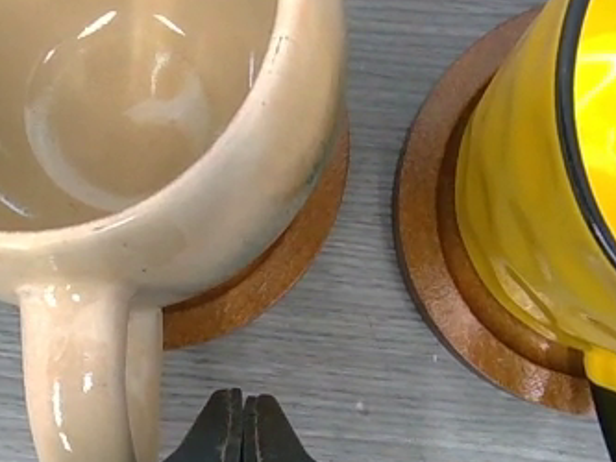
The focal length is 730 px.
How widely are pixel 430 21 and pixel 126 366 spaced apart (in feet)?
0.453

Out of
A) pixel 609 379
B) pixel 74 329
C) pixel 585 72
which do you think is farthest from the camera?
pixel 585 72

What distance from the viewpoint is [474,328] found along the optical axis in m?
0.189

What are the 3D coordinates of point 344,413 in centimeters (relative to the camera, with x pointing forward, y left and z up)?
(19.6, -1.0, -5.0)

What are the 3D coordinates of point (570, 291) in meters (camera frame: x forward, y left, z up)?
(0.131, -0.046, -0.011)

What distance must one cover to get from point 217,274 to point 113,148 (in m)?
0.076

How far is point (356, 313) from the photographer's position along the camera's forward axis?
20.0cm

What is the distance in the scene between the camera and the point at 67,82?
0.186 meters

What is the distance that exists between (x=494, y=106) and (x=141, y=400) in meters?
0.090

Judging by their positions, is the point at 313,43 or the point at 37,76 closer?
the point at 313,43

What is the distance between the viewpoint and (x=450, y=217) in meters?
0.192

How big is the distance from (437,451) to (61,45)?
14.4cm

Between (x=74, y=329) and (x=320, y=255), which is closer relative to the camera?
(x=74, y=329)

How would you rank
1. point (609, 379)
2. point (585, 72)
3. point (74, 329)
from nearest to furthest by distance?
1. point (74, 329)
2. point (609, 379)
3. point (585, 72)

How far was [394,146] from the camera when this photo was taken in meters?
0.206

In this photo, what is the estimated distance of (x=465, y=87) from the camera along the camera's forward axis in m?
0.197

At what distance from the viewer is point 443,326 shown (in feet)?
0.621

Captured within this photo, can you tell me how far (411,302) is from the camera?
20.1 centimetres

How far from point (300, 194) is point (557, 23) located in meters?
0.052

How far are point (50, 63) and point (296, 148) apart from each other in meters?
0.090

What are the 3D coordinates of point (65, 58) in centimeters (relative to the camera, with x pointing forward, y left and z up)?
(18.4, 6.1, 4.3)

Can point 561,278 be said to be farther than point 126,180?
No

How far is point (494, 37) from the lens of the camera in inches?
7.84
